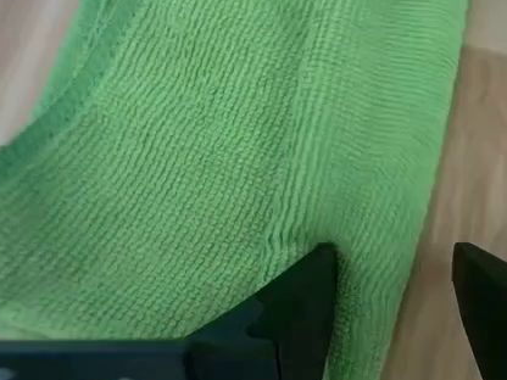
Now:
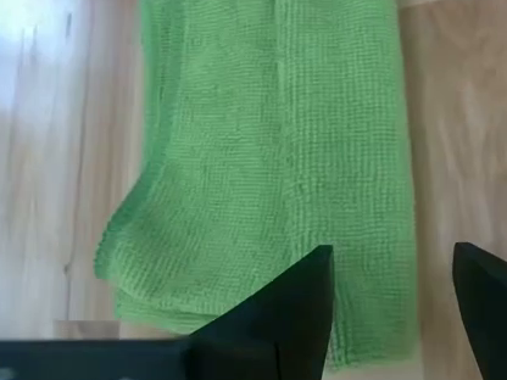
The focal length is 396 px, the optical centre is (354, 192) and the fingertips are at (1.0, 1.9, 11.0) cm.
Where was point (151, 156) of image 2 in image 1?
[67, 90]
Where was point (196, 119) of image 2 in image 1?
[154, 64]
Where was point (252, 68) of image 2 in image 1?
[261, 32]
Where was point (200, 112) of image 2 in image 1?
[162, 57]
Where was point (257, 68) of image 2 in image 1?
[268, 34]
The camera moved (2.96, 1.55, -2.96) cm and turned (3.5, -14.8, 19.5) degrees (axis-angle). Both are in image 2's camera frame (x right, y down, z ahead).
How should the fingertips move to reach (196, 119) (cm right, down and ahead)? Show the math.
In image 1: (154, 64)
Lens distortion: small
Corrected for the turn = (154, 64) rotated by (-3.5, 14.8, -19.5) degrees = (247, 150)
Disparity in x = 247 - 196 = 51 px
Pixels from centre = 247 - 354 = -107 px
Depth = (focal length * move right - pixels from centre * move ahead) / disparity = (396 * 2.96 - (-107) * (-2.96)) / 51 = (1172.16 - 316.72) / 51 = 855.44 / 51 = 16.8 cm
Right of the camera = (x - centre x) * depth / focal length = (196 - 354) * 16.8 / 396 = -6.7 cm
Down from the camera = (y - centre y) * depth / focal length = (119 - 192) * 16.8 / 396 = -3.1 cm
Offset = (right, down, depth) - fingertips = (-6.7, -3.1, 16.8) - (1.0, 1.9, 11.0) = (-7.7, -5.0, 5.8) cm
Between the fingers? no
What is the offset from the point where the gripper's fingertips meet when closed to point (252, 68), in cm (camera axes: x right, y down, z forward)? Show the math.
In image 1: (261, 32)
Lens distortion: small
Corrected for the turn = (261, 32) rotated by (-3.5, 14.8, -19.5) degrees = (323, 86)
Disparity in x = 323 - 252 = 71 px
Pixels from centre = 323 - 354 = -31 px
Depth = (focal length * move right - pixels from centre * move ahead) / disparity = (396 * 2.96 - (-31) * (-2.96)) / 71 = (1172.16 - 91.76) / 71 = 1080.4 / 71 = 15.2 cm
Right of the camera = (x - centre x) * depth / focal length = (252 - 354) * 15.2 / 396 = -3.9 cm
Down from the camera = (y - centre y) * depth / focal length = (68 - 192) * 15.2 / 396 = -4.8 cm
Offset = (right, down, depth) - fingertips = (-3.9, -4.8, 15.2) - (1.0, 1.9, 11.0) = (-4.9, -6.7, 4.2) cm
Between the fingers? no
